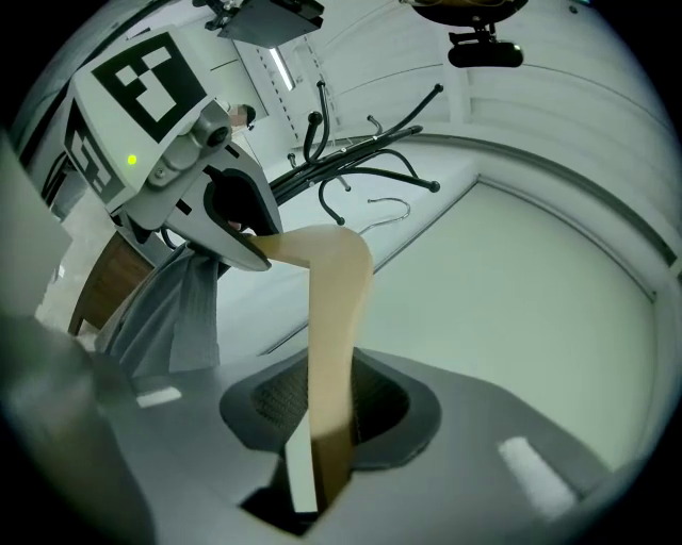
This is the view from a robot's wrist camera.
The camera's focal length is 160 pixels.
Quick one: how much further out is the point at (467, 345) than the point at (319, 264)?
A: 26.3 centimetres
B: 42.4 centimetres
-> A
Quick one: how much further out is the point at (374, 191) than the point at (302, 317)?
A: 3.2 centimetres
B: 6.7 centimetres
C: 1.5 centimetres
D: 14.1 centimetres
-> D
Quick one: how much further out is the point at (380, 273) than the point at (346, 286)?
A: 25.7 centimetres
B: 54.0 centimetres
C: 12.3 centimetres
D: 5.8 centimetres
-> B
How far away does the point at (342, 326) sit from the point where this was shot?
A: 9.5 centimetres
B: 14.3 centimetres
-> A
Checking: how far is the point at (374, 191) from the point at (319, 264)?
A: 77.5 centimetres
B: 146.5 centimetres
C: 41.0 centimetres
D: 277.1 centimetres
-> A
